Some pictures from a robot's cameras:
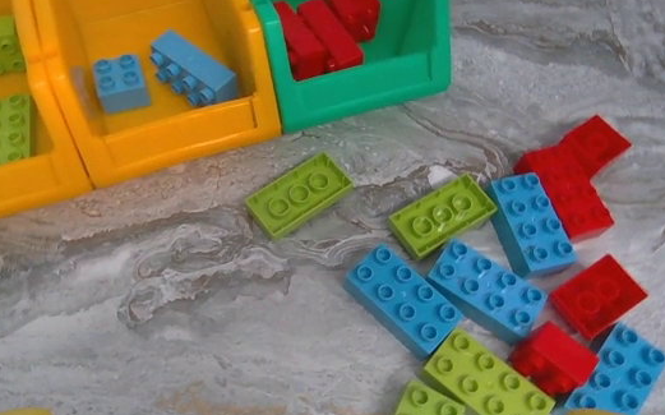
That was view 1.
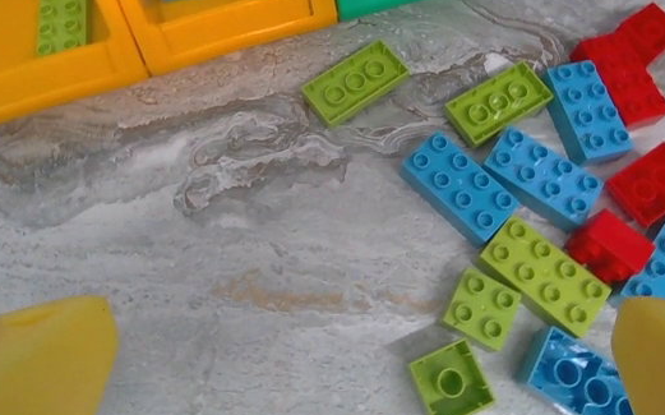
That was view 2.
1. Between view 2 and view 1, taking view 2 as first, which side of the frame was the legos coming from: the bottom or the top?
the top
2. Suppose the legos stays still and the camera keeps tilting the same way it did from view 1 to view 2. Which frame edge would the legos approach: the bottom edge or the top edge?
the top edge
